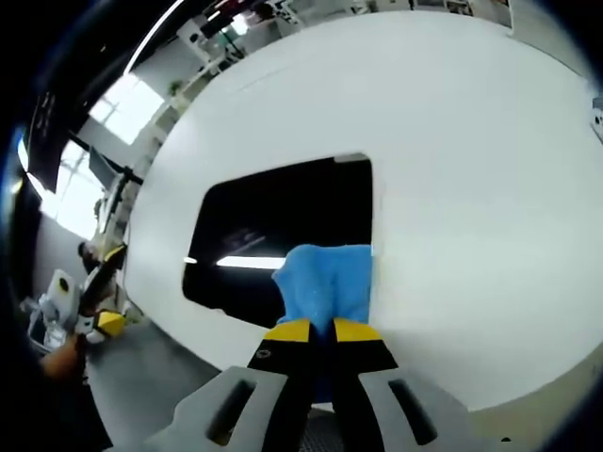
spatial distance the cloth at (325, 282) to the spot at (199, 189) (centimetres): 27
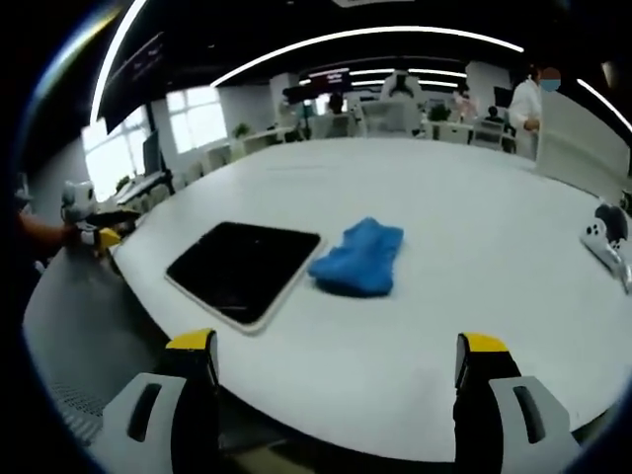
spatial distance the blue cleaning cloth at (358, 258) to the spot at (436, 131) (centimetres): 296
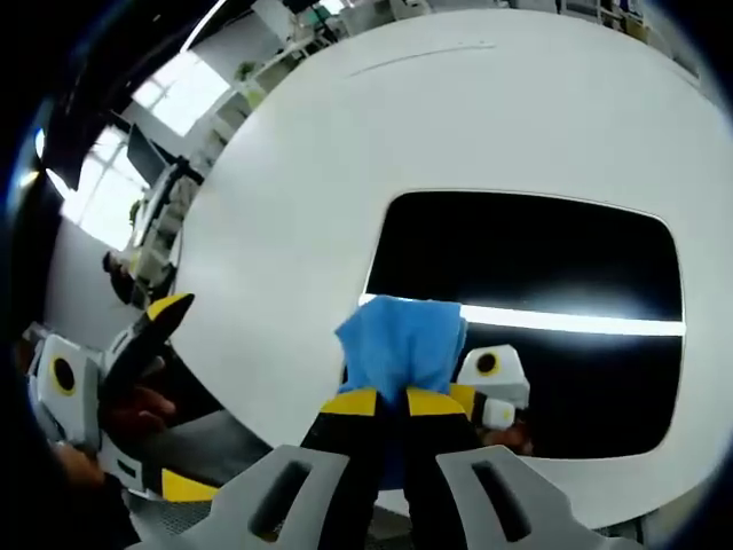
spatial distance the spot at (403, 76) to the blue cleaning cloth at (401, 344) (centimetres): 37
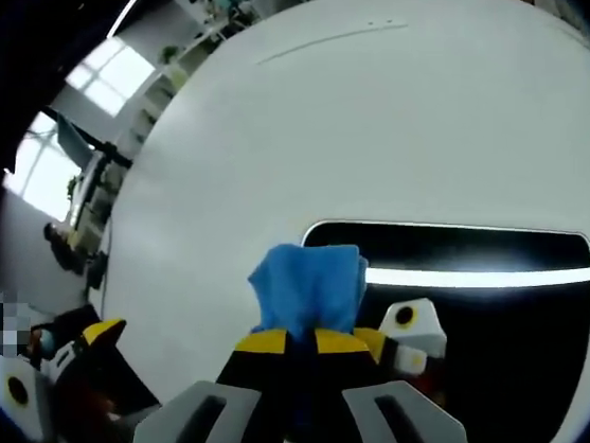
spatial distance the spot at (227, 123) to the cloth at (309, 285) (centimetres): 29
